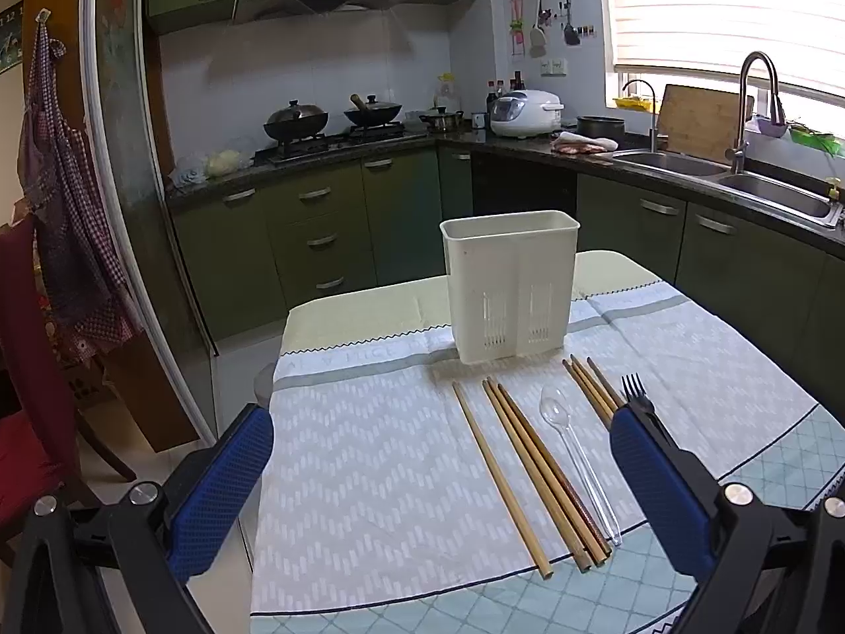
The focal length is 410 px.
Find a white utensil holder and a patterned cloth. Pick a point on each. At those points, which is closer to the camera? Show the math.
White utensil holder: at (511, 266), depth ≈ 41.5 cm
Patterned cloth: at (100, 319), depth ≈ 88.3 cm
Compare the depths: 41.5 < 88.3
Answer: white utensil holder
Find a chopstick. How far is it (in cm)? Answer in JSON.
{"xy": [515, 510], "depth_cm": 29.4}
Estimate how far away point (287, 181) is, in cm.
160.0
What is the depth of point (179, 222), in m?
1.418
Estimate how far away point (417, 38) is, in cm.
212.5
